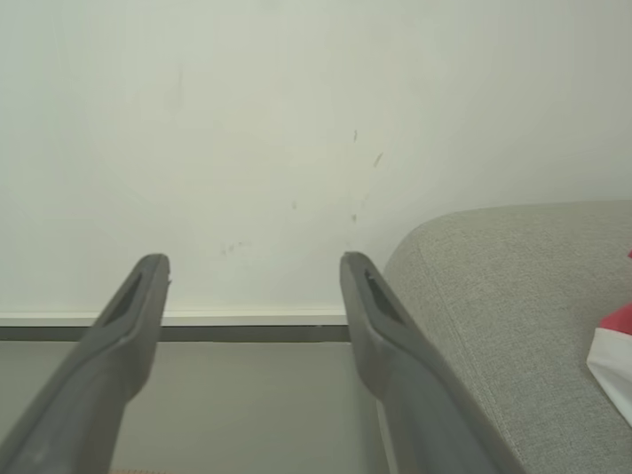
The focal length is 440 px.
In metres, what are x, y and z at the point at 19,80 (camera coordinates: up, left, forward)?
(0.218, 0.413, 0.542)

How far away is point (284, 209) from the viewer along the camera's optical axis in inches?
25.71

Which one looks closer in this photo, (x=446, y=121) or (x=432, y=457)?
(x=432, y=457)

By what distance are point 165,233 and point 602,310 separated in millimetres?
566

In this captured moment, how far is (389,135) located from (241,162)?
21.0 cm

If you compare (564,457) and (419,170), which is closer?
(564,457)

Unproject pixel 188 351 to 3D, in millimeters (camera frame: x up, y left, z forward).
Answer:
(-210, 235, 774)

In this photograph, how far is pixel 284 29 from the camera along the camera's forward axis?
523 millimetres

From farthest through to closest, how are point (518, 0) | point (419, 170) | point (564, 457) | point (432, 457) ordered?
point (419, 170), point (518, 0), point (564, 457), point (432, 457)

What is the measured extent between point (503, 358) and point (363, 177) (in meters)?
0.351

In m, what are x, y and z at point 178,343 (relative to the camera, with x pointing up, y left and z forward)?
(-0.200, 0.257, 0.785)

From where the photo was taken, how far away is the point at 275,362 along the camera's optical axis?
2.458ft

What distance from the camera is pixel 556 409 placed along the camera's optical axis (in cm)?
28.7

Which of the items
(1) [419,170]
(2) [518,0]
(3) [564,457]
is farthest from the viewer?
(1) [419,170]

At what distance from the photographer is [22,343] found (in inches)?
30.89

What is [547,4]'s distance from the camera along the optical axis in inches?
20.37

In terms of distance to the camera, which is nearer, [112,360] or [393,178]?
[112,360]

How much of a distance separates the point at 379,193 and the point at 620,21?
348mm

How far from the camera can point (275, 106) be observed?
0.573 m

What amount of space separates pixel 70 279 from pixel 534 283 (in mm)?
703

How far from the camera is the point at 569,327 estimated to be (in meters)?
0.334

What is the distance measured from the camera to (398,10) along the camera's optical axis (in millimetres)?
516

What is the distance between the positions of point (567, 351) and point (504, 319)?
0.049 meters
